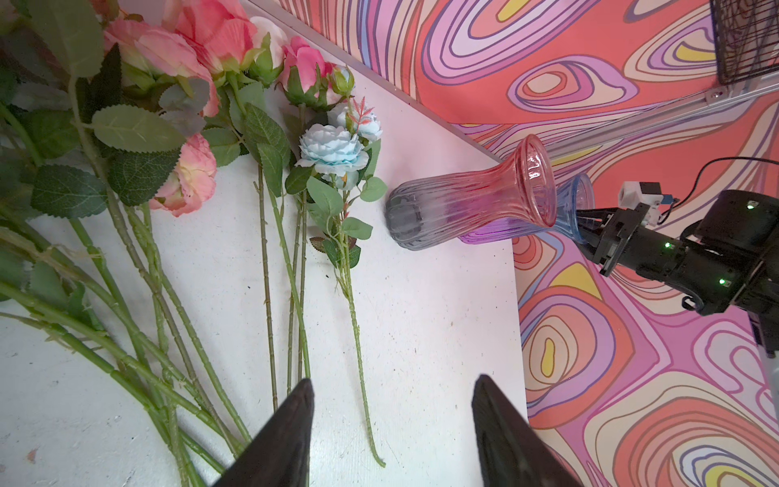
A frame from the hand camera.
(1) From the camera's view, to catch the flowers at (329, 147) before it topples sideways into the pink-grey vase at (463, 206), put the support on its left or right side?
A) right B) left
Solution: A) right
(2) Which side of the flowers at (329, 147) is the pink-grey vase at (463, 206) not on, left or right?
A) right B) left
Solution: B) left
